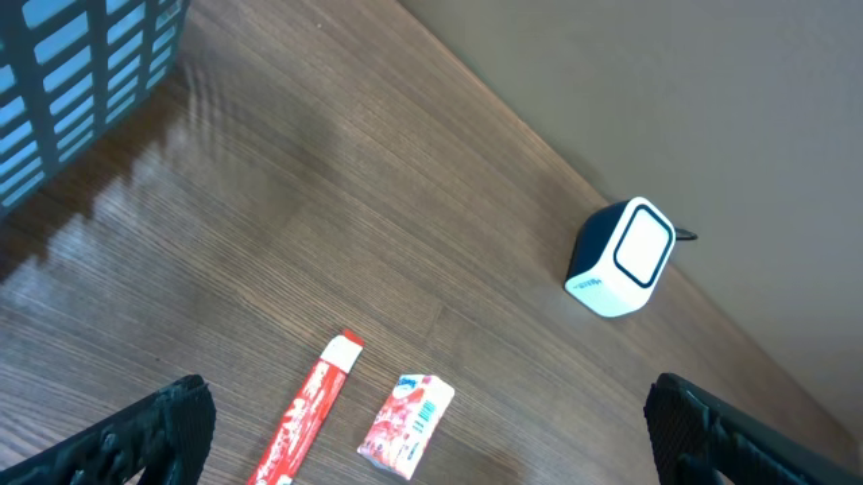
<question>Is the long red packet at (306, 411) less than 500 millimeters away from the gripper tips or not? Return a boolean.</question>
<answer>true</answer>
